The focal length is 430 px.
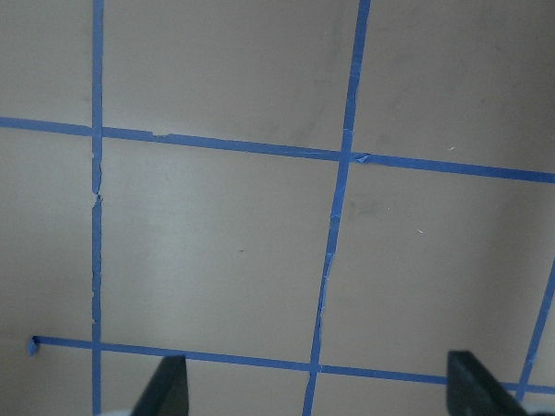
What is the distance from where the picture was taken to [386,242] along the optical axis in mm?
437

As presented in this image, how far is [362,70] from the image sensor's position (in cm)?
39.7

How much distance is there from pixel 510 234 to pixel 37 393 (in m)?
0.550

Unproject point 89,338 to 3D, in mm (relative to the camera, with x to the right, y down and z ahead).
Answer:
(-207, 144, 472)

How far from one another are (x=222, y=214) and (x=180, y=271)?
0.077m

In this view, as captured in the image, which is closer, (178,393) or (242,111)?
(178,393)

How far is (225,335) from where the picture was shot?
0.468 metres

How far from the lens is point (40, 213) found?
0.438m

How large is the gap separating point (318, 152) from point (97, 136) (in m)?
0.216

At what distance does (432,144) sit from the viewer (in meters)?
0.412

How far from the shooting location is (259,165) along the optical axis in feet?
1.380

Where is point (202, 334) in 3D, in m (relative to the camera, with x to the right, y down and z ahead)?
(-0.083, 0.139, 0.468)

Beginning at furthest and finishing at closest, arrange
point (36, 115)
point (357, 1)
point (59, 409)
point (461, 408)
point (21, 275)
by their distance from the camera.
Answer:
1. point (59, 409)
2. point (21, 275)
3. point (36, 115)
4. point (357, 1)
5. point (461, 408)

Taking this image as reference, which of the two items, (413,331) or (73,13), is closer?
(73,13)

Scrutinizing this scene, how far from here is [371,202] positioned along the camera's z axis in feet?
1.401

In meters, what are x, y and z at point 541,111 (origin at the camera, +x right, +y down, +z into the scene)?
(0.251, -0.091, 0.402)

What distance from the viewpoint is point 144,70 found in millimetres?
402

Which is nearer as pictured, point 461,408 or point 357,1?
point 461,408

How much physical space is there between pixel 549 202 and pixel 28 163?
0.521m

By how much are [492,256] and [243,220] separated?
260 millimetres

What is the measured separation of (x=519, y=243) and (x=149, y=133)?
0.388 m

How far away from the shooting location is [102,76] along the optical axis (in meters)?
0.404

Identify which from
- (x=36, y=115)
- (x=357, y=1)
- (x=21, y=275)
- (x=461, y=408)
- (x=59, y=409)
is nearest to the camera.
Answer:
(x=461, y=408)
